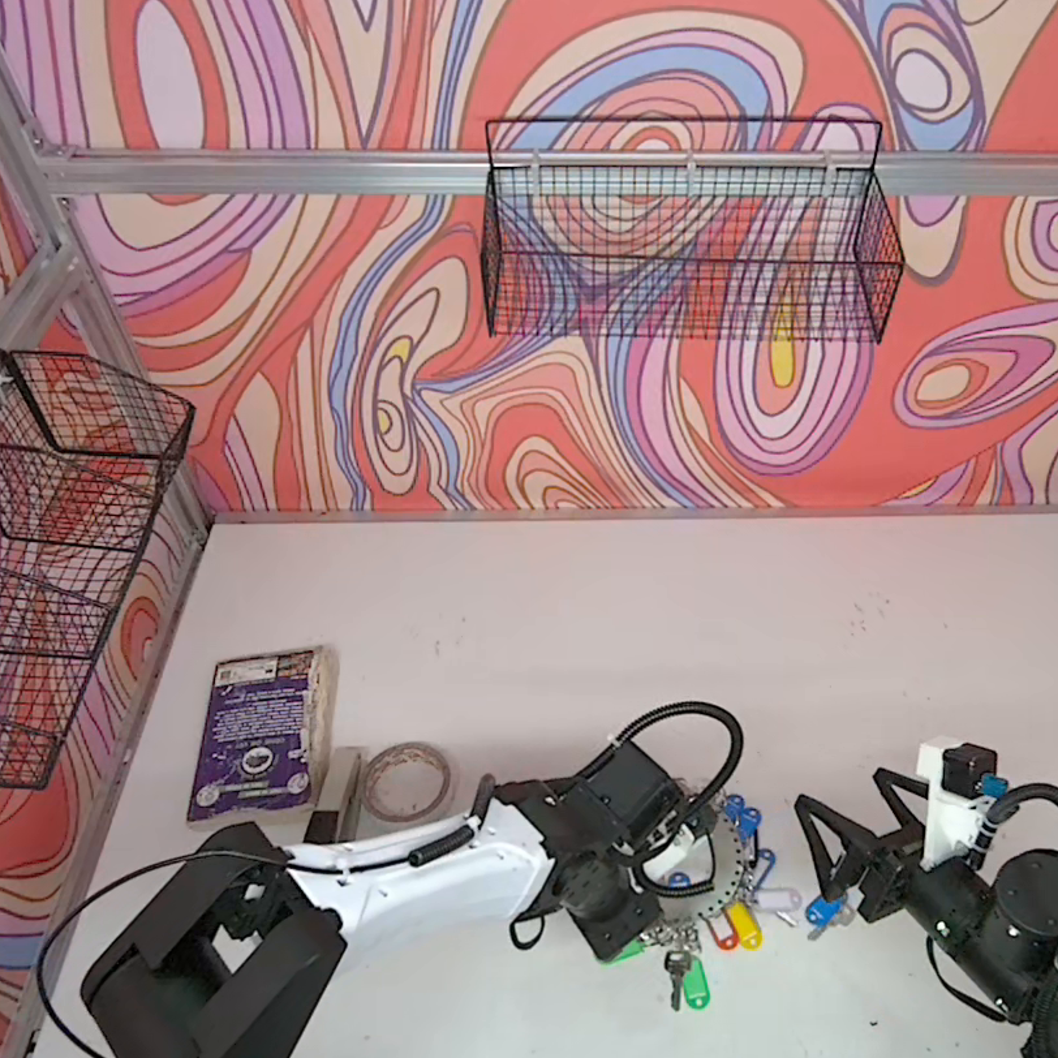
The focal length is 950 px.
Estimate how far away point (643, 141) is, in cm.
93.6
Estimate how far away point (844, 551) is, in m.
1.214
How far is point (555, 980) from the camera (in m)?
0.858
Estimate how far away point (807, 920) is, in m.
0.898
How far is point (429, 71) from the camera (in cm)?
88.1
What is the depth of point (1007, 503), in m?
1.299
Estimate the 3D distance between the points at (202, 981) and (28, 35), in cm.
83.9
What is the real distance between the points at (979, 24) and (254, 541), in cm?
99.4
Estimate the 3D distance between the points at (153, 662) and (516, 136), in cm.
72.1
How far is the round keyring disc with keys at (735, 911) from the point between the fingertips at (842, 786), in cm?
19.5
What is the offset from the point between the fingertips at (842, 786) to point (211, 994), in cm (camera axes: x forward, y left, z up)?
-32.0, 37.9, -4.1
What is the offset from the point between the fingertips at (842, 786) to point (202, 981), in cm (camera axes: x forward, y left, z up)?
-31.7, 38.5, -3.6
